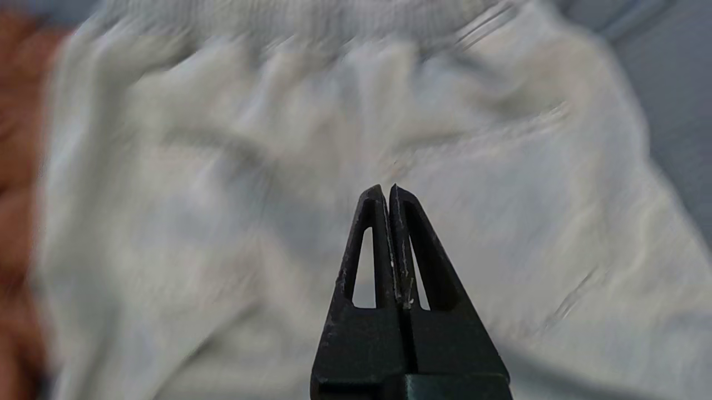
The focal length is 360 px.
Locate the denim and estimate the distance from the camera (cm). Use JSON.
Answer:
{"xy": [222, 194], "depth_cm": 28.7}

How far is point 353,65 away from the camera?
249 millimetres

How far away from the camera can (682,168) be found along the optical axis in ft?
0.859

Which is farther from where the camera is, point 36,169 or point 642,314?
point 36,169

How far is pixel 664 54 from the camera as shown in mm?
264

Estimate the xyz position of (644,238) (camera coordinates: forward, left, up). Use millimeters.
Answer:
(252, -204, -28)

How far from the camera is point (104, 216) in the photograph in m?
0.317

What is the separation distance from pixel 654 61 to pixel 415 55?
182mm

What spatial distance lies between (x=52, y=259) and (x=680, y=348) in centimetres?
51.2

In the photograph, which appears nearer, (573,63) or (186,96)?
(573,63)

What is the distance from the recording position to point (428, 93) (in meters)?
0.249

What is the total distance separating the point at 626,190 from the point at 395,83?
17.5 centimetres

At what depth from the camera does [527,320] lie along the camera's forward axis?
26.1 cm

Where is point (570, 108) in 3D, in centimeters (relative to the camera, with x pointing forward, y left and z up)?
(23.8, -14.3, 6.1)

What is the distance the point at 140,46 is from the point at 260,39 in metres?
0.092

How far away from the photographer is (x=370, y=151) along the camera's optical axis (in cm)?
25.7

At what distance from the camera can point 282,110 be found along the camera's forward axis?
268 millimetres
